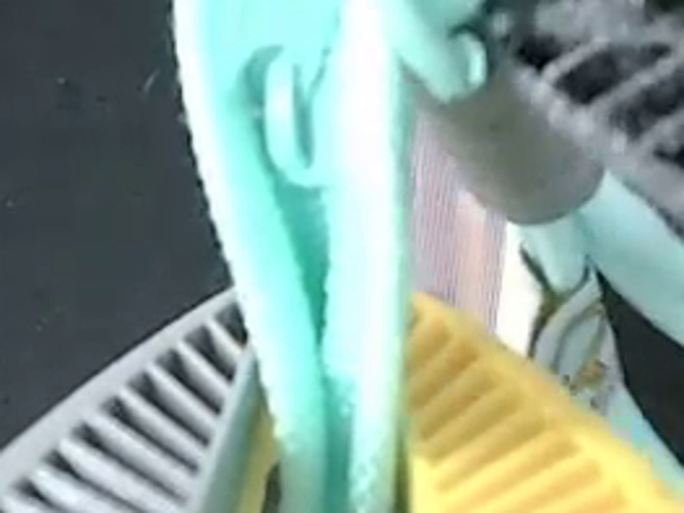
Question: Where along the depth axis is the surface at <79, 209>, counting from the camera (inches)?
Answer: Roughly 13.1 in.

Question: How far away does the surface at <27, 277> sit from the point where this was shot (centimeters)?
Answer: Roughly 33.3 cm.

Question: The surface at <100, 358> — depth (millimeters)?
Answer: Roughly 318 mm.

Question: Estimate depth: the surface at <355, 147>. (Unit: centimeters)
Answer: Roughly 9.9 cm.

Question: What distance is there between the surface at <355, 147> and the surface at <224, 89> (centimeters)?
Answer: Roughly 1.2 cm.

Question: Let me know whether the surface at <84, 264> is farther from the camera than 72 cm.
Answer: No.

